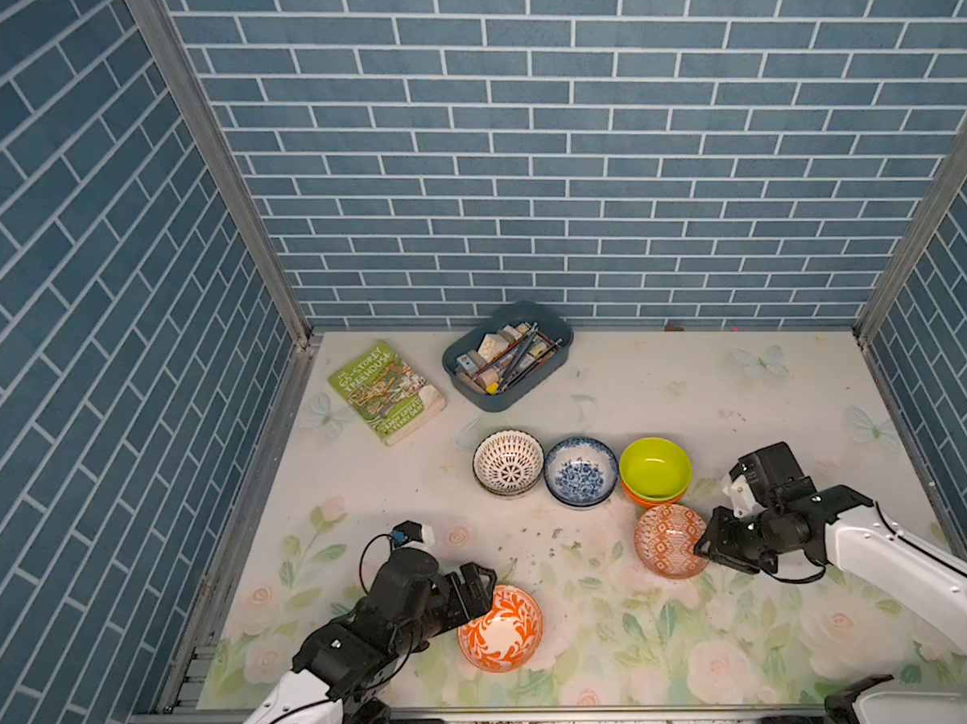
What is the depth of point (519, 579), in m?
0.897
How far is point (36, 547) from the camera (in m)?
0.632
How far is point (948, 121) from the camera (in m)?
0.936
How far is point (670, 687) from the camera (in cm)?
80.5
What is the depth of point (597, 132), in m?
0.940
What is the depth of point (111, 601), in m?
0.742
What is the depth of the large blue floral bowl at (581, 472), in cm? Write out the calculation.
Opposite edges: (581, 435), (581, 508)
Real size ~ 11.6 cm
Size in the image = 508 - 435 = 73 px
Focal length ~ 590 px
Depth = focal length * real size / size in the image = 590 * 11.6 / 73 = 93.8 cm
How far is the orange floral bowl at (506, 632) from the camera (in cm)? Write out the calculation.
Opposite edges: (476, 663), (535, 600)
Real size ~ 11.3 cm
Size in the image = sqrt((535 - 476)**2 + (663 - 600)**2) = 86 px
Depth = focal length * real size / size in the image = 590 * 11.3 / 86 = 77.5 cm
